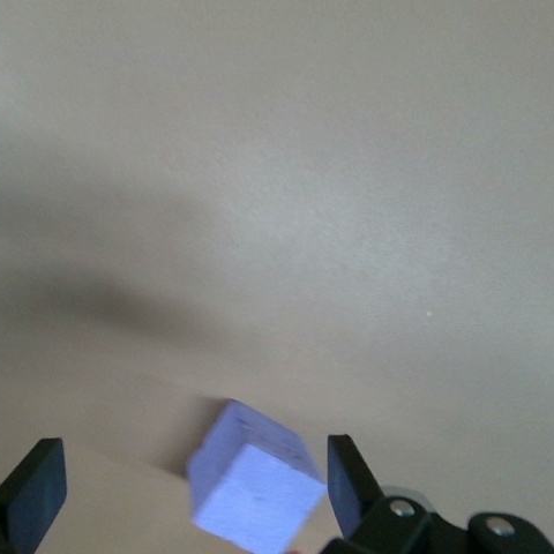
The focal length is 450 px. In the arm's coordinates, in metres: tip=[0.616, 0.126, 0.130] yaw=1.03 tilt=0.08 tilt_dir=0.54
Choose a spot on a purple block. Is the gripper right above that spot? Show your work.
Purple block: at (255, 481)
Where the gripper would land: (194, 339)
Offset right in the image ≈ 0.032 m
Offset up in the image ≈ -0.066 m
Image right, in the arm's axes = (cos(yaw), sin(yaw)) = (cos(1.03), sin(1.03)) = (0.515, 0.857)
Image up, in the arm's axes = (-sin(yaw), cos(yaw)) = (-0.857, 0.515)
Move = offset right * image right + offset up * image up = 0.032 * (0.515, 0.857) + (-0.066) * (-0.857, 0.515) = (0.073, -0.007) m
Goal = tip + move = (0.616, 0.126) + (0.073, -0.007) = (0.689, 0.119) m
Length of the move = sqrt(0.073^2 + (-0.007)^2) = 0.073 m
Lined up (within 0.02 m)? 0.073 >= 0.02, so no
